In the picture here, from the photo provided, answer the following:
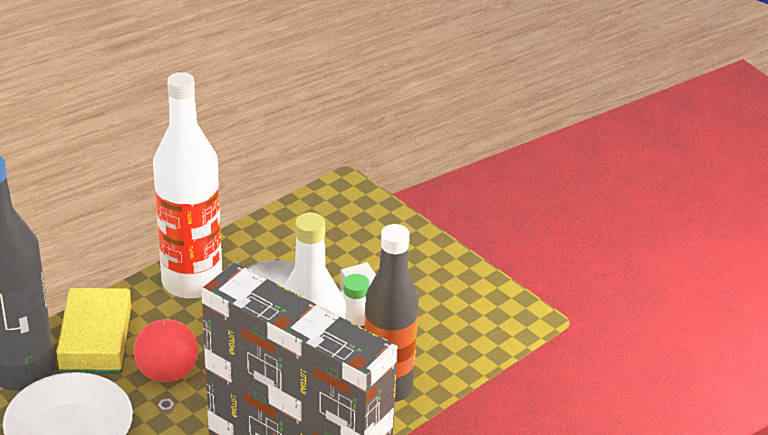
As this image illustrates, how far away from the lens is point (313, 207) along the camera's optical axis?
6.867 ft

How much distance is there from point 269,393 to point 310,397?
0.06 metres

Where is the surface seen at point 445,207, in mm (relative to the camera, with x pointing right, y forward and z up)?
(82, 2104, 14)

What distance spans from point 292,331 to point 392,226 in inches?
10.29

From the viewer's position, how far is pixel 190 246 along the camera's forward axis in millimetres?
1892

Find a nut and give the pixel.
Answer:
[168,409]

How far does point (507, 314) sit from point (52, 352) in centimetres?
55.3

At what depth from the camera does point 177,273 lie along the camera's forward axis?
192.1cm

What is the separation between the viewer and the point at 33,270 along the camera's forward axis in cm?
172.2

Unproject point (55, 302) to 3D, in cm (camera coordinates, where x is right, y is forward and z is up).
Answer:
(-63.7, 304.0, -16.4)

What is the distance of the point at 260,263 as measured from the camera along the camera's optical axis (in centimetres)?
194.7

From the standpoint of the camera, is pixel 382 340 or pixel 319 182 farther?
pixel 319 182

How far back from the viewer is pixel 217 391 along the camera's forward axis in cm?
160.2

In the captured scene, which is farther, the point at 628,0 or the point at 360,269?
the point at 628,0

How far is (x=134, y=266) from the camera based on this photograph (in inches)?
123.16

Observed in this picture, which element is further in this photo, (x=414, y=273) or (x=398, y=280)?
(x=414, y=273)

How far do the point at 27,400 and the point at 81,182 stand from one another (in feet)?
5.24

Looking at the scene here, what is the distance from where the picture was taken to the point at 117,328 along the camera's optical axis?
1.85 meters
